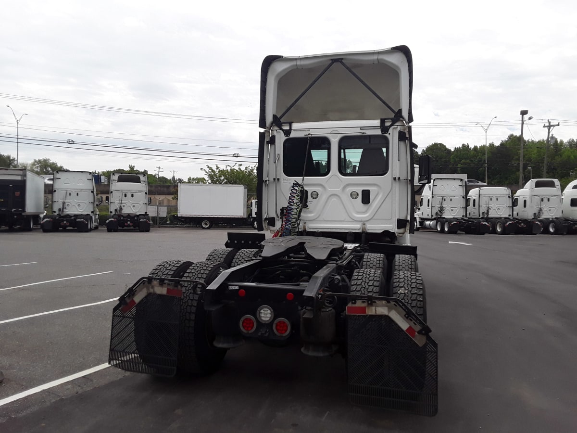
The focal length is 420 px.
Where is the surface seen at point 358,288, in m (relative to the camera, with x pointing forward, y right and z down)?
(3.57, 0.59, 0.61)

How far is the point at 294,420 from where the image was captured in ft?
10.5

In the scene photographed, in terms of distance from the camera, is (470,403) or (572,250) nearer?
(470,403)

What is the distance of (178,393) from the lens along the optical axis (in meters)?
3.64

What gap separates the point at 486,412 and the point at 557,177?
300 ft

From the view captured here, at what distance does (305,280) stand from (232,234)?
6.16 ft

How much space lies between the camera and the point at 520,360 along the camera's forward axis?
15.2 ft

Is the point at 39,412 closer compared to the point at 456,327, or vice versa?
the point at 39,412

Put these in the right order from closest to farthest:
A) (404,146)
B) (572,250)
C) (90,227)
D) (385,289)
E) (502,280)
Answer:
(385,289)
(404,146)
(502,280)
(572,250)
(90,227)

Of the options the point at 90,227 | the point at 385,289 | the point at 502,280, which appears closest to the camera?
the point at 385,289

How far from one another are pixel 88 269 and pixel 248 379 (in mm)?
8015

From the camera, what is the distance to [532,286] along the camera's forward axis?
29.6ft

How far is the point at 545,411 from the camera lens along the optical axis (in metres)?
3.43

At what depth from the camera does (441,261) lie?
13.3 metres

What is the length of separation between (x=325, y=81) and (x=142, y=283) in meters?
4.29

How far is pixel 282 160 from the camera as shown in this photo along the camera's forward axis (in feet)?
19.9

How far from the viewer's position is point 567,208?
96.3 ft

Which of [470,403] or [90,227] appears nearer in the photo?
[470,403]

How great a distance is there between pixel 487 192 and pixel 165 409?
30.5m

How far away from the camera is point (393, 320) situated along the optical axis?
309cm

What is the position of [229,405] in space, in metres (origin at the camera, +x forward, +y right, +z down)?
(3.41, -0.48, 1.53)

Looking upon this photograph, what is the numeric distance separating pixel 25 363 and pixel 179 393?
179cm

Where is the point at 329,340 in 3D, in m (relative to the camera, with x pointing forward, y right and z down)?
(3.37, 0.32, 0.99)
